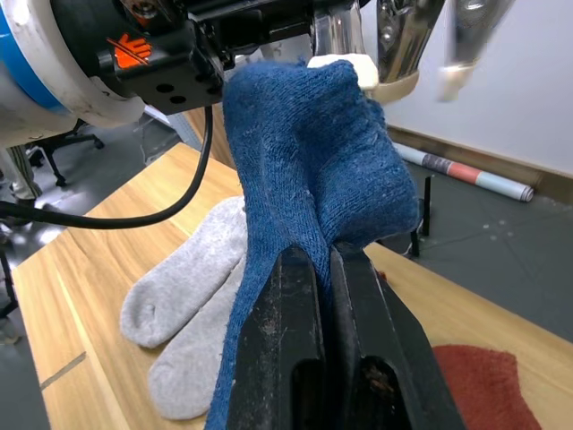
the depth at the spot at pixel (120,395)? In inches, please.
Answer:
12 inches from the camera.
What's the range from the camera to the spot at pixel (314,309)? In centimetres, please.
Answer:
It's roughly 7 centimetres from the lens.
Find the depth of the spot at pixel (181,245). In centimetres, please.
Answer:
That's 38 centimetres.
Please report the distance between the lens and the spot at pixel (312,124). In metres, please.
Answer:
Approximately 0.11 metres.
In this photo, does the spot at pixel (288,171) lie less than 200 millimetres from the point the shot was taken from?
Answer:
Yes
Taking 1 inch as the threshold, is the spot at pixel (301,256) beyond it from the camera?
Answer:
Yes
